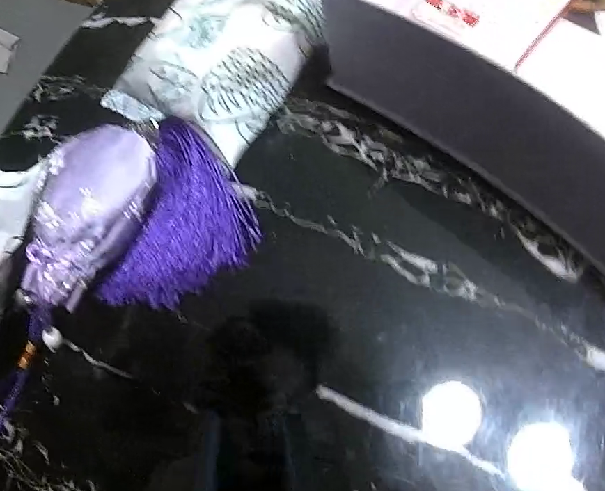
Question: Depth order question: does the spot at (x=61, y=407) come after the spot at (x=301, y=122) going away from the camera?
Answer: Nope.

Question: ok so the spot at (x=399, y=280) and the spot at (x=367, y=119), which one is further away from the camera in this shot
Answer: spot at (x=367, y=119)

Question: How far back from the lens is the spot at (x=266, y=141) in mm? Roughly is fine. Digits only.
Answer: 183

